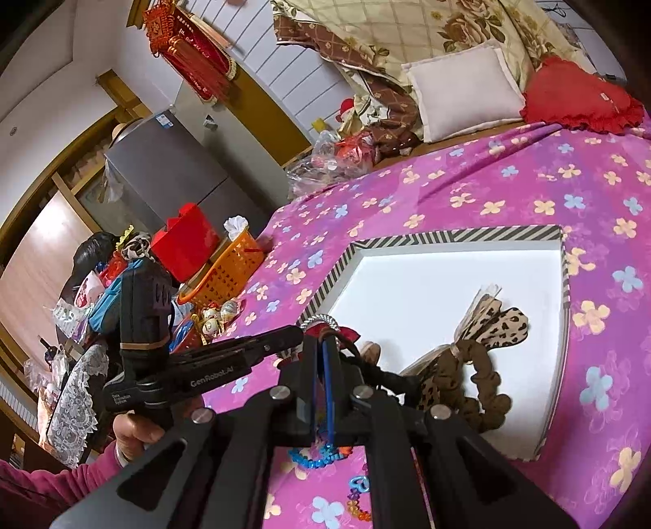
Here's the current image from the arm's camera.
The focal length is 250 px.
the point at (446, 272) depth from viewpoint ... 27.7 cm
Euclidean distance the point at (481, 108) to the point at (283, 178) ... 132.4 cm
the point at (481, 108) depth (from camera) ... 48.8 cm
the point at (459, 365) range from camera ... 17.1 cm
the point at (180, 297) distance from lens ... 70.3 cm
